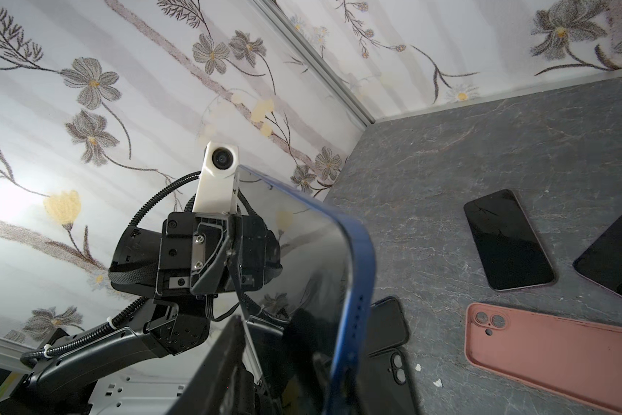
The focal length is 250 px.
<question>To get to the black phone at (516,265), does the salmon-pink case at (562,356) need to travel up or down in the frame?</question>
<answer>up</answer>
<question>Which lateral direction should the black phone be displaced in so that it is horizontally centred in the frame, the camera remaining stationary?</question>
<answer>left</answer>
